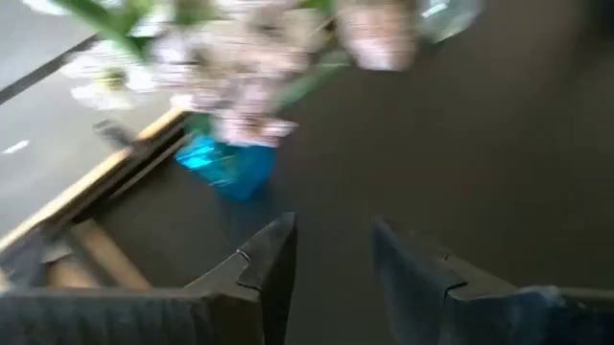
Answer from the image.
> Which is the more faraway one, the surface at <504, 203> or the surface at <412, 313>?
the surface at <504, 203>
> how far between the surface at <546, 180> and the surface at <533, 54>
approx. 8.2 inches
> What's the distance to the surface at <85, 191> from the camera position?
approx. 14.0 inches
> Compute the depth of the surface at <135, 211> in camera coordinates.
approx. 14.3 inches
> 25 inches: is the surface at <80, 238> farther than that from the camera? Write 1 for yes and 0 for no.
0
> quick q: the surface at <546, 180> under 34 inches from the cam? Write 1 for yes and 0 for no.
1
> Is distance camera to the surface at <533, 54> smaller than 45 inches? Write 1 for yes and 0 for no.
1
